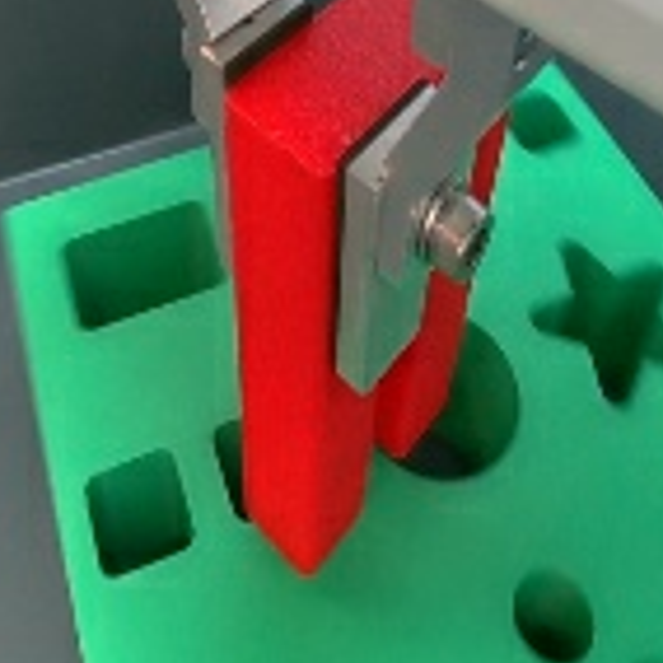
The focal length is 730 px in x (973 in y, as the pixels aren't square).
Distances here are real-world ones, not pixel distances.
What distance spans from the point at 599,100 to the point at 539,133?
100 millimetres

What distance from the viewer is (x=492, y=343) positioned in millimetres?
244

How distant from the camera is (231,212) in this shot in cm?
13.9

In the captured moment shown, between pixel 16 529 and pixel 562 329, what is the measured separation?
0.655ft

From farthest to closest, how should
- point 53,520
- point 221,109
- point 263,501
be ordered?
point 53,520
point 263,501
point 221,109

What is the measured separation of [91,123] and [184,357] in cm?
15.4

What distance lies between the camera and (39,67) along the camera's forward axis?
325 millimetres

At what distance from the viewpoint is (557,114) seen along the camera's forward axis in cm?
31.1

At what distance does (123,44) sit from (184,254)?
104 mm

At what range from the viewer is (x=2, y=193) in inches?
13.11

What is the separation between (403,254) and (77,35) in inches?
10.07

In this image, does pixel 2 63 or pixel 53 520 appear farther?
pixel 2 63

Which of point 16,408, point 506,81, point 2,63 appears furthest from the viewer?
point 2,63

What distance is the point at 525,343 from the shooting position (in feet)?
0.796

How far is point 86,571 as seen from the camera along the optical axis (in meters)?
0.189

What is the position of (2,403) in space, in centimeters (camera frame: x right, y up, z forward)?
(-12.8, -2.1, 27.3)

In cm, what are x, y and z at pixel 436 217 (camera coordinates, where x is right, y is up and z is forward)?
(1.6, 1.3, 11.8)

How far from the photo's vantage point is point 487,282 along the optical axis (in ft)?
0.838

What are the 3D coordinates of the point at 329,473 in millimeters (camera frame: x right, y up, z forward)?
(-1, -25, 169)

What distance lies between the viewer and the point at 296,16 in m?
0.136

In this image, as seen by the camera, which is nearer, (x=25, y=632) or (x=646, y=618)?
(x=646, y=618)

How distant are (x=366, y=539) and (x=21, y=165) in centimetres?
23.0

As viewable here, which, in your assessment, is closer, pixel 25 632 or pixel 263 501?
pixel 263 501
